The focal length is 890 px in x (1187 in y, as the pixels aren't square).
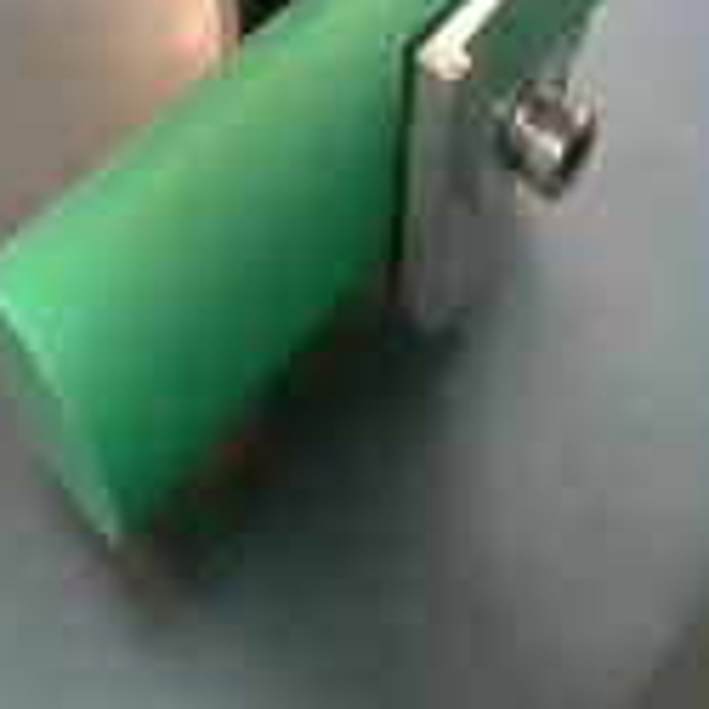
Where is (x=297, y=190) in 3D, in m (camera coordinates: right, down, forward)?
(-0.008, -0.017, 0.125)

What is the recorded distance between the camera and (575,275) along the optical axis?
162 mm

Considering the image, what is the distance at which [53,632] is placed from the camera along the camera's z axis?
0.13 m

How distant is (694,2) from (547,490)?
0.334 feet

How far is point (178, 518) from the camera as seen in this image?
0.14 meters

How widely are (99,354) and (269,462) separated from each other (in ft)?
0.13

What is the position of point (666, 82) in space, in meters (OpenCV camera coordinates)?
(0.065, -0.042, 0.186)

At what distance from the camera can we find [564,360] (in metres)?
0.15

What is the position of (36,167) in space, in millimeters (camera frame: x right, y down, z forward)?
(-62, -27, 170)

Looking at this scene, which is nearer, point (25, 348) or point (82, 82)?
point (25, 348)

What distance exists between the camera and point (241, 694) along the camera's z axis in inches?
5.00

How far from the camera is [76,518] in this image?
138mm

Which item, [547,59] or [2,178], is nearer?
[547,59]

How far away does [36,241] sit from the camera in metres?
0.12

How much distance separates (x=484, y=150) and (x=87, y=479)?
6.4cm

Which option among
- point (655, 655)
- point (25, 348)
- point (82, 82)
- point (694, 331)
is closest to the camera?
point (25, 348)

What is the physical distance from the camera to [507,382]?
152 mm

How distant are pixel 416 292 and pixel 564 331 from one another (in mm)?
30

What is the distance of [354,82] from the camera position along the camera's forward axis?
0.422 ft

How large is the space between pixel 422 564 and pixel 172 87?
0.09 meters

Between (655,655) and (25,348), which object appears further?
(655,655)

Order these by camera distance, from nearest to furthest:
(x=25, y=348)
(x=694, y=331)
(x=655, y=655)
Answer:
(x=25, y=348) → (x=655, y=655) → (x=694, y=331)
